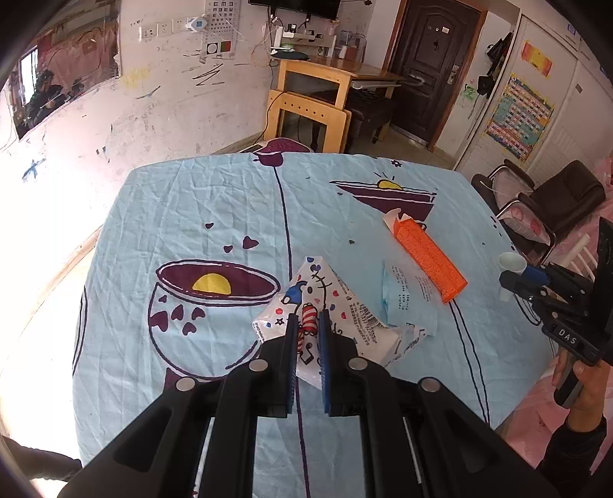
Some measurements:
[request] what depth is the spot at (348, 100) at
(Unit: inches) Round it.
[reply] 53 in.
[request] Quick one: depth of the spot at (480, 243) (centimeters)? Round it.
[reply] About 27 cm from the camera.
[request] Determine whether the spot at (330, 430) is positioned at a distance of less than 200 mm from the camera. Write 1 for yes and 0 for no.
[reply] 1
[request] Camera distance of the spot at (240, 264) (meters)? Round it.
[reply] 0.19 m or so.
